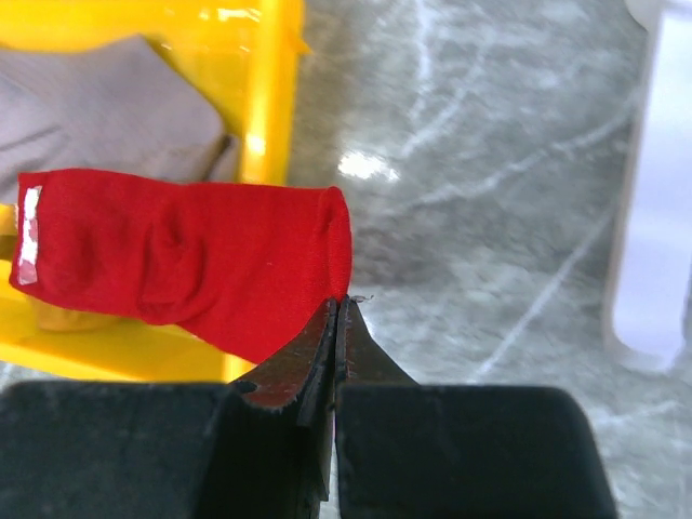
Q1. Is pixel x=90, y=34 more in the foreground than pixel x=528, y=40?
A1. No

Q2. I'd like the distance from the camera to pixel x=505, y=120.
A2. 8.9 in

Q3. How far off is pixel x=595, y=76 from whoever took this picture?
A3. 8.4 in

